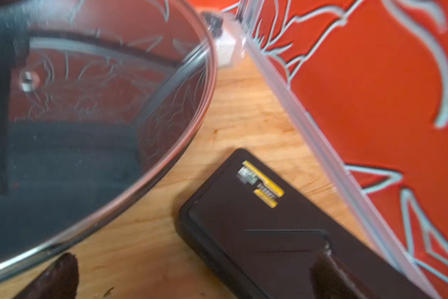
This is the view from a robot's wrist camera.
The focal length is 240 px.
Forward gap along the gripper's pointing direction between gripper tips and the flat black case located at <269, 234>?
Something like 61 millimetres.
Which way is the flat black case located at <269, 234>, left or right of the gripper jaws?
It's right for the flat black case located at <269, 234>.
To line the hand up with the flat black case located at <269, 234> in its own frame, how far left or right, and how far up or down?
The sideways and vertical offset from the gripper's axis to the flat black case located at <269, 234> is 52 millimetres to the right and 53 millimetres down.
